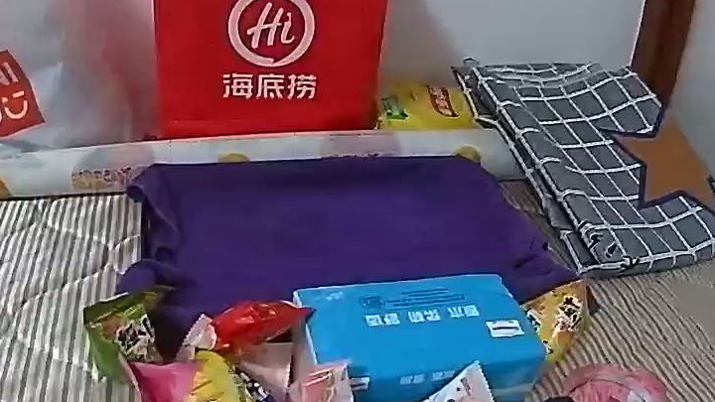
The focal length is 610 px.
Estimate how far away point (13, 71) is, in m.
0.526
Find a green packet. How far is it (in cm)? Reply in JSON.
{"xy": [119, 328], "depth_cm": 35.7}
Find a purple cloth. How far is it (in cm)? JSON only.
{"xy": [333, 223], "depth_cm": 56.2}
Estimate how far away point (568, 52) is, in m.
0.762
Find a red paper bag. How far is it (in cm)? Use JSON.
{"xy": [273, 15], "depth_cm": 57.0}
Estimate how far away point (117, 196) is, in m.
0.595
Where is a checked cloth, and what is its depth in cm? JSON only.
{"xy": [601, 164], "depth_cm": 61.0}
